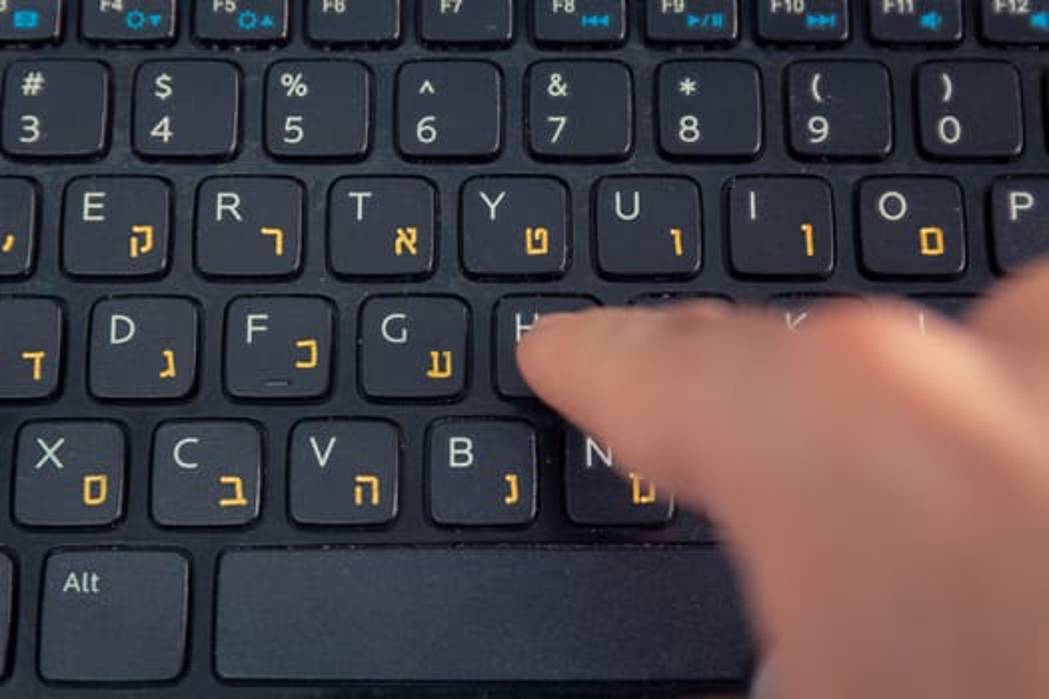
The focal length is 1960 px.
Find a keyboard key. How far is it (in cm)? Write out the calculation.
Location: (494, 602)
Opposite edges: (218, 614), (738, 618)
Span in the image = √((738 - 218)² + (618 - 614)²) = 520 px
True span ≈ 7.2 cm
Depth = focal length × true span / span in the image = 1960 × 7.2 / 520 = 27.1 cm
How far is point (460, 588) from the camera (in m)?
0.272
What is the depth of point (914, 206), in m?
0.281
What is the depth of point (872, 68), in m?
0.285
